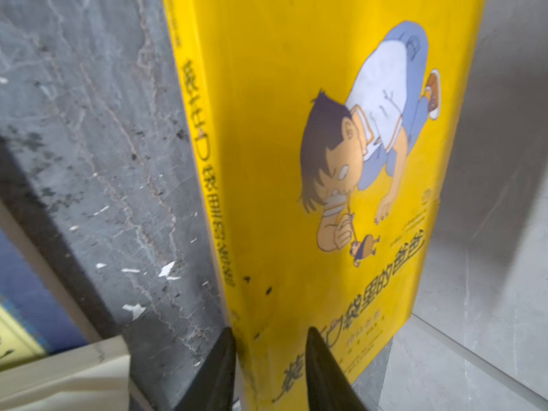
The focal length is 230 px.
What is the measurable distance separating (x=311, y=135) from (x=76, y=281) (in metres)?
0.116

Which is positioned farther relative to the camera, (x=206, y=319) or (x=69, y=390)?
(x=206, y=319)

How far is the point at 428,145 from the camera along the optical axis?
12.3 centimetres

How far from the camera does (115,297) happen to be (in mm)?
112

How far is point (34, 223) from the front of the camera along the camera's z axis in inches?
3.44

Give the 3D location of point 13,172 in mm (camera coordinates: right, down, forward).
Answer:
(-93, -11, 80)

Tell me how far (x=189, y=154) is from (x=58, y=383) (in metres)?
0.099

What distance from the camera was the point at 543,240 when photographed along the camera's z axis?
0.851 feet

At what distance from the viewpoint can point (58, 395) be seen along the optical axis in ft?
0.268

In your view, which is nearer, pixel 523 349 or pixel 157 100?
pixel 157 100

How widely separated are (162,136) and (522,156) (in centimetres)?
35.4

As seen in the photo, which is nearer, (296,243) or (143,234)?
(296,243)

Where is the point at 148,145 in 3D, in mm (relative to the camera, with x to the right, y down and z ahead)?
(-57, -25, 104)

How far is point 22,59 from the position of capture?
75mm

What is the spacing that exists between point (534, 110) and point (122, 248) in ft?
1.241

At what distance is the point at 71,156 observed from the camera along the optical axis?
0.291 feet

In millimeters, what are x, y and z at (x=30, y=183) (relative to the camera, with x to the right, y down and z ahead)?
(-90, -8, 84)

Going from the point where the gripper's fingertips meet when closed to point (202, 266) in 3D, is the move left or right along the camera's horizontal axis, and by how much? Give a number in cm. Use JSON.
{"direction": "left", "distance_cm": 4.1}

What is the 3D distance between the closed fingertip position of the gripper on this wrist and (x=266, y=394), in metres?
0.024

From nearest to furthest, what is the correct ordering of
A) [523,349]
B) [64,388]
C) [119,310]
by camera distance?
[64,388] → [119,310] → [523,349]

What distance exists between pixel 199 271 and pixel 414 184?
0.431 feet

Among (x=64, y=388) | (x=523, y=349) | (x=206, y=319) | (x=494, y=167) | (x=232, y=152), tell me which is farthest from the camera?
(x=523, y=349)

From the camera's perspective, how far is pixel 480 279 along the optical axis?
0.312m

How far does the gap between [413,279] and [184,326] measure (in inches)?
6.33

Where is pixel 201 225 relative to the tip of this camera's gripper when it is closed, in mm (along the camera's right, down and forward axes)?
(-39, -40, 35)

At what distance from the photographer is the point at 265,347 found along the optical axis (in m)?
0.088

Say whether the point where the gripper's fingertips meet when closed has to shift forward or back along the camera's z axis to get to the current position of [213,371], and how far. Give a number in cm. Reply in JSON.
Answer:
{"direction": "back", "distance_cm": 2.9}
